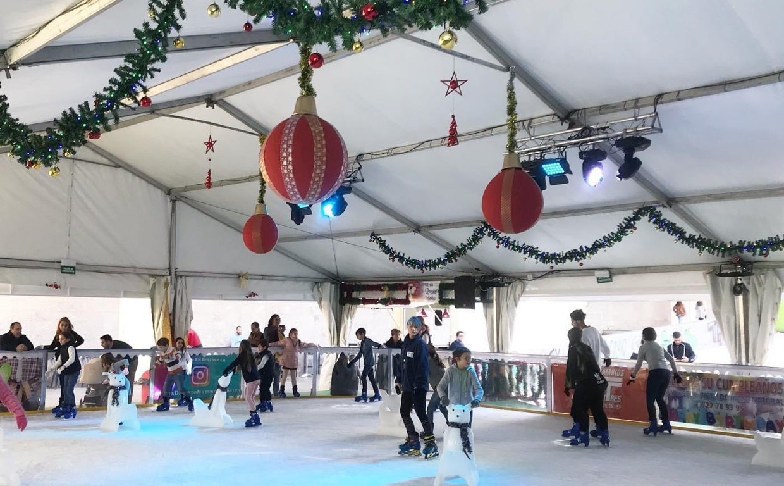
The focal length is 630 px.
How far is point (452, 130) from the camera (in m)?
7.176
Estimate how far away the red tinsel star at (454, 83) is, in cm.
703.1
